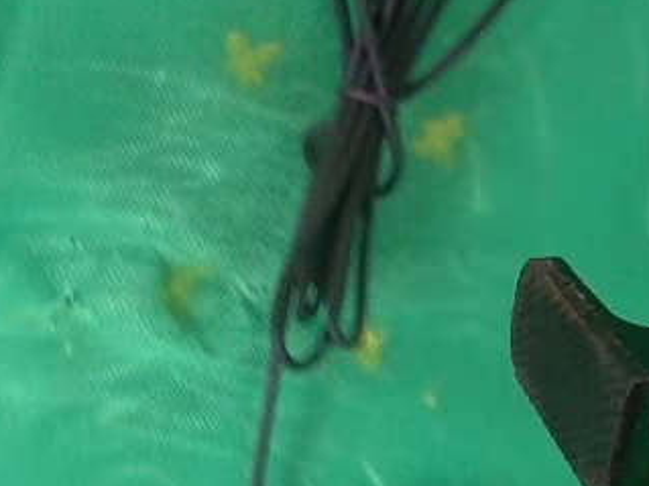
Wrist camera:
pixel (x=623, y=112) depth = 10.2 inches
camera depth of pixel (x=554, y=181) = 10.1 inches
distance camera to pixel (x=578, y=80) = 9.9 inches
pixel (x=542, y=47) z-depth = 9.7 inches
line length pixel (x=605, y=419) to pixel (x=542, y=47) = 5.6 inches
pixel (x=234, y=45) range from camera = 8.6 inches
